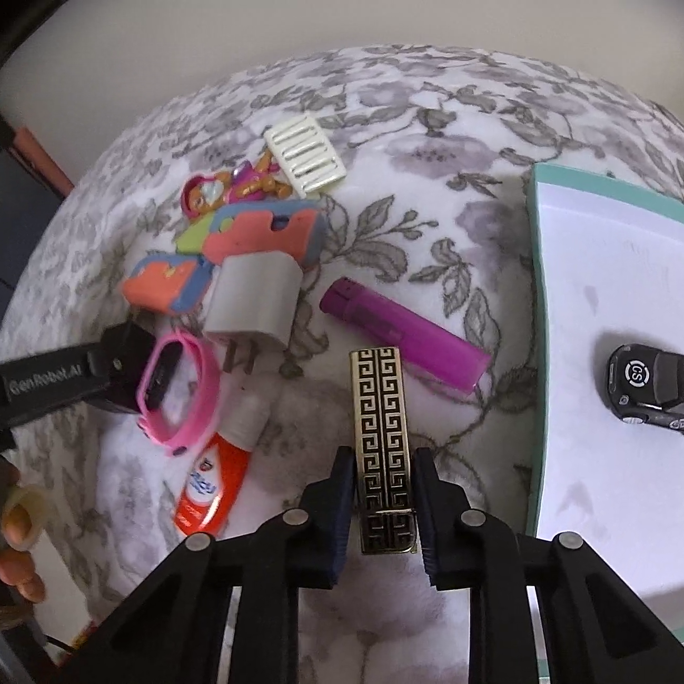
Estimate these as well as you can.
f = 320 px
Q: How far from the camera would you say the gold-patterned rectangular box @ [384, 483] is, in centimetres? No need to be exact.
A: About 11 centimetres
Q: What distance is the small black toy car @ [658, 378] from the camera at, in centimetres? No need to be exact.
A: About 10 centimetres
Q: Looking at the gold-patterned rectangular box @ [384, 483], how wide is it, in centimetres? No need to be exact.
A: About 2 centimetres
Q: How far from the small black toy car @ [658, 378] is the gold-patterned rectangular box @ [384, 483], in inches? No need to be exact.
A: About 5 inches
